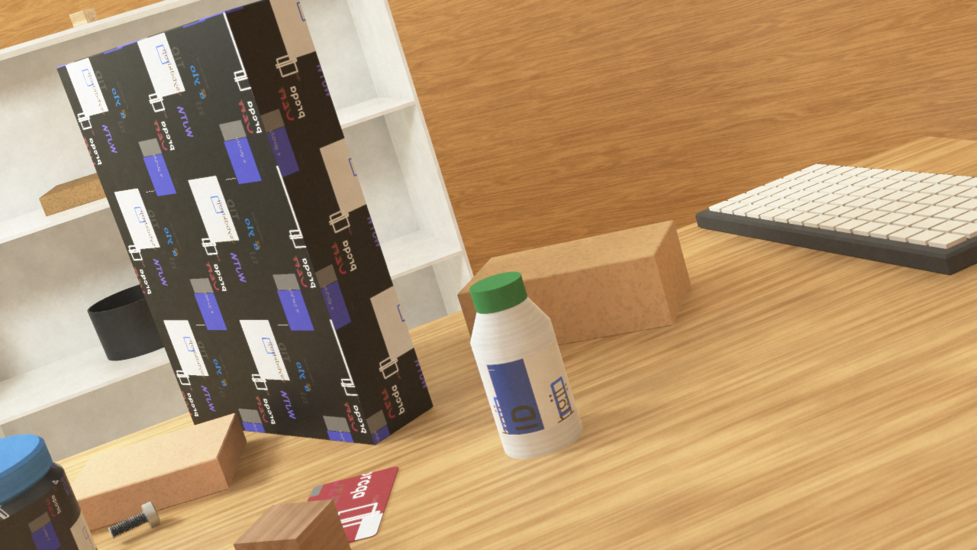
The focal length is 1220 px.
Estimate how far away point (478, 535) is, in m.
0.607
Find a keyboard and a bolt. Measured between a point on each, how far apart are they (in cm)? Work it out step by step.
Keyboard: at (861, 215), depth ≈ 87.3 cm
Bolt: at (137, 520), depth ≈ 74.1 cm
Gap across the image ≈ 51.8 cm
Depth gap = 87.3 - 74.1 = 13.2 cm
Distance = sqrt(gap across the image^2 + depth gap^2) = sqrt(51.8^2 + 13.2^2) = 53.5 cm
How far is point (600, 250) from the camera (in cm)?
85.6
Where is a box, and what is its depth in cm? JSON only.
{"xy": [599, 282], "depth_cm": 82.3}
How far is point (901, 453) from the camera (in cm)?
55.9
